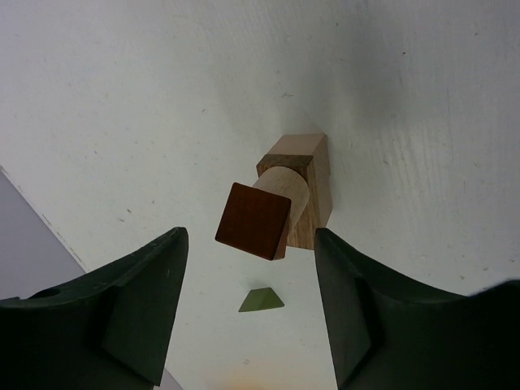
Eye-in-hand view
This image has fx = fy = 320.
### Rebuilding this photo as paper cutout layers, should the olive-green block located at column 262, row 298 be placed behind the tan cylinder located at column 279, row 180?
yes

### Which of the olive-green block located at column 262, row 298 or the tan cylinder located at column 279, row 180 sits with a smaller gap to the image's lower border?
the olive-green block

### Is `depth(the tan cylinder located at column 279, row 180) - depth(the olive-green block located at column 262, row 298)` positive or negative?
negative

